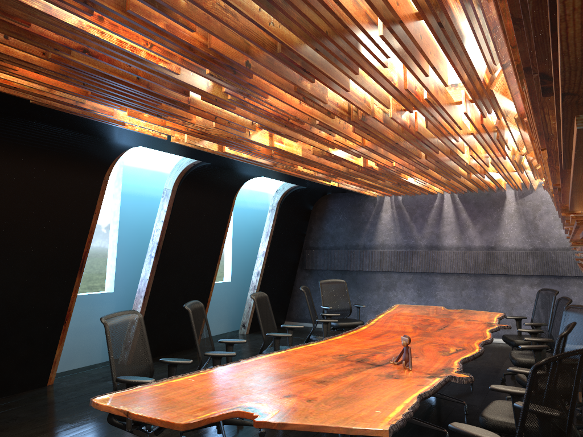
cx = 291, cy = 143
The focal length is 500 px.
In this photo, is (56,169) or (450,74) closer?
(450,74)

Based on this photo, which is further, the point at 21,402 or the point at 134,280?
the point at 134,280

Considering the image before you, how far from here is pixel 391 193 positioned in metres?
10.4

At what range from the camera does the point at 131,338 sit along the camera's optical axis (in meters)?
4.11

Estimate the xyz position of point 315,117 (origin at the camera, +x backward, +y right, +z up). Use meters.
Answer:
(-4.52, 0.21, 0.24)

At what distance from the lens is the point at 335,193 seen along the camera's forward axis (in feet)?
38.9

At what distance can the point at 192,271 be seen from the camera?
8568 millimetres

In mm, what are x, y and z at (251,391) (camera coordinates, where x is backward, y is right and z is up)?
(-3316, -267, -1645)

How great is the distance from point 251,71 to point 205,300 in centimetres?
669

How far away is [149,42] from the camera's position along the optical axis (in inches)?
119

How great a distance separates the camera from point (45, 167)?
19.3ft

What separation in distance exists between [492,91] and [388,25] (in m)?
1.39

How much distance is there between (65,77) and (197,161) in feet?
14.0

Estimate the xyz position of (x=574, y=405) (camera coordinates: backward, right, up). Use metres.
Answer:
(-2.80, 1.58, -1.47)

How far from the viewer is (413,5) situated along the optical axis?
2.92 metres

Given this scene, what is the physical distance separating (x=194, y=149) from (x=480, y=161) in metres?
3.94

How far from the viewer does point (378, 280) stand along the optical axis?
36.1 feet

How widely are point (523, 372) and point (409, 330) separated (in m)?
2.04

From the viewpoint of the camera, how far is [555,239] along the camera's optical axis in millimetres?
9549

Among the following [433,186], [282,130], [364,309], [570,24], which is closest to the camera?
[570,24]

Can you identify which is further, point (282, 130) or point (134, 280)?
point (134, 280)

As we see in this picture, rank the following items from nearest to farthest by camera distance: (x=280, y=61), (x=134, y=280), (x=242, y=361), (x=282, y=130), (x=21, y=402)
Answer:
(x=280, y=61)
(x=242, y=361)
(x=282, y=130)
(x=21, y=402)
(x=134, y=280)

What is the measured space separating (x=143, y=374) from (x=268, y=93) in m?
2.53
